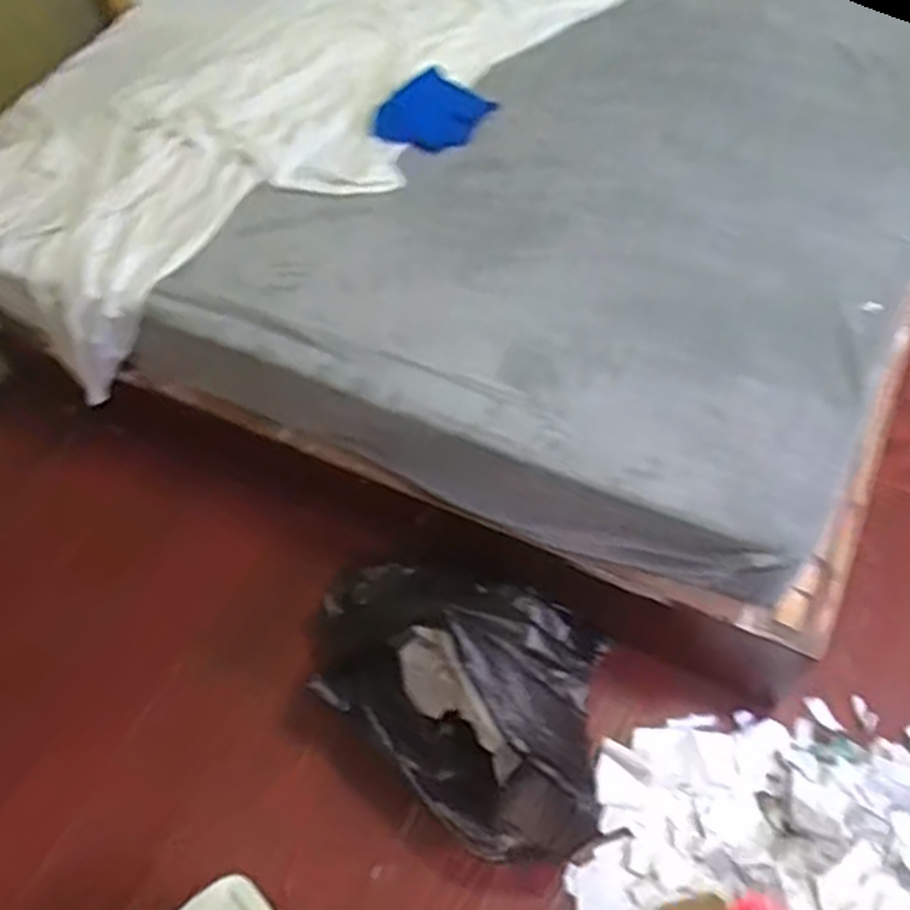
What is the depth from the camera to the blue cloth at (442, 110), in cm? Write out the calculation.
Edges: (390, 96), (469, 140)
True span parallel to the image plane ≈ 15.3 cm
Apparent span = √((469 - 390)² + (140 - 96)²) = 90 px
Focal length ≈ 890 px
Distance = focal length × true span / apparent span = 890 × 15.3 / 90 = 151.3 cm
